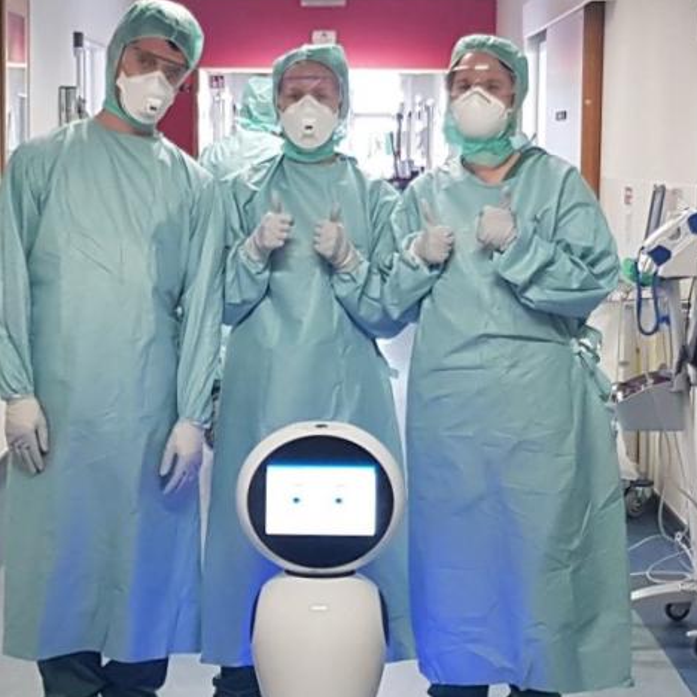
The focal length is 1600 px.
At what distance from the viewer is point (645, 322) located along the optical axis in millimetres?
4958

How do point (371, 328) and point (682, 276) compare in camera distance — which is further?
point (682, 276)

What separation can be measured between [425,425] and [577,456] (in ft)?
0.94

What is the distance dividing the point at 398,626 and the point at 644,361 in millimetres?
2839

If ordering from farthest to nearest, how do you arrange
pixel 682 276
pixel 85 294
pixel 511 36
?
pixel 511 36, pixel 682 276, pixel 85 294

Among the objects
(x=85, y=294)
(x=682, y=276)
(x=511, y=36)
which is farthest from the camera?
(x=511, y=36)

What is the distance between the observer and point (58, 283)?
293 centimetres

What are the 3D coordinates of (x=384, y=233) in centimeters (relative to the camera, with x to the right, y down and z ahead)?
(7, -22, 307)

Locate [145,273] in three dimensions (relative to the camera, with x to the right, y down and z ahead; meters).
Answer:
(-0.37, -0.14, 2.94)

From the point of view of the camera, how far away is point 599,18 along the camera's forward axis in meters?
6.94

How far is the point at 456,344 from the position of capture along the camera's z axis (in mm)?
2931

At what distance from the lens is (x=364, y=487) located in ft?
9.15

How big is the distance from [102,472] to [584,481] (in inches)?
35.3

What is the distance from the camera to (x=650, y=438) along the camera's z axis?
19.4 feet

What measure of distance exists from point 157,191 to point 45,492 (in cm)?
59

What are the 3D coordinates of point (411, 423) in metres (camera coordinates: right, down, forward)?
(0.12, 0.14, 3.01)

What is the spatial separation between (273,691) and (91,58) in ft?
22.5

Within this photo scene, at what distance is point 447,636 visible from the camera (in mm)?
2957

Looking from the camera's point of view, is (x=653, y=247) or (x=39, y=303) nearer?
(x=39, y=303)

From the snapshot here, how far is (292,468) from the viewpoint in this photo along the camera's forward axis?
2.80 meters

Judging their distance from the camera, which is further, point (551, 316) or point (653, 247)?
point (653, 247)

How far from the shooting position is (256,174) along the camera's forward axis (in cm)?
311

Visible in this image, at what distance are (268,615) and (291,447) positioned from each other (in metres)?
0.30
